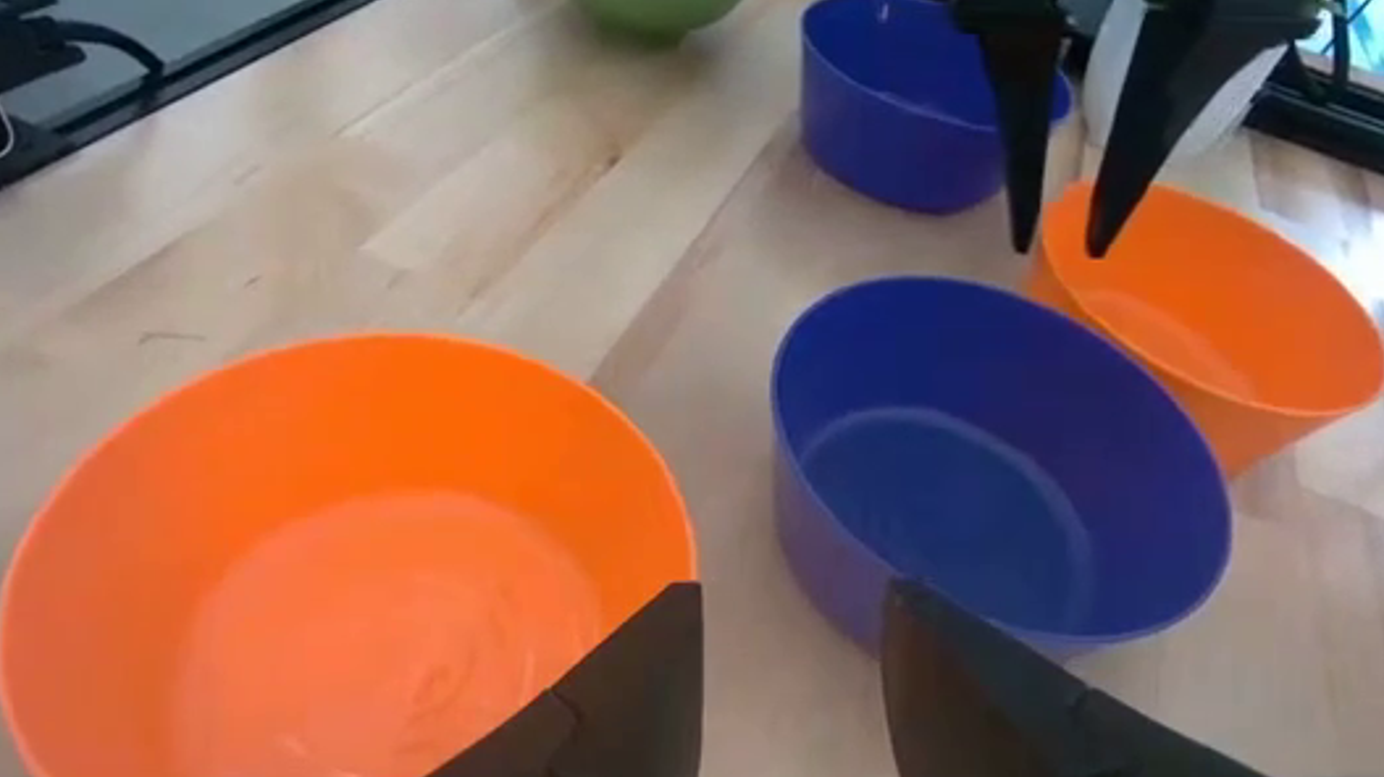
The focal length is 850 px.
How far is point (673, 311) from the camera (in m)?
0.286
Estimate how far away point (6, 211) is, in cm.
25.7
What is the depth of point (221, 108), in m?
0.312
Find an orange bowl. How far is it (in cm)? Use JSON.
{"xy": [345, 547], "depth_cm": 20.1}
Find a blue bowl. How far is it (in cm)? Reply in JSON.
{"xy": [999, 473], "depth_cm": 26.1}
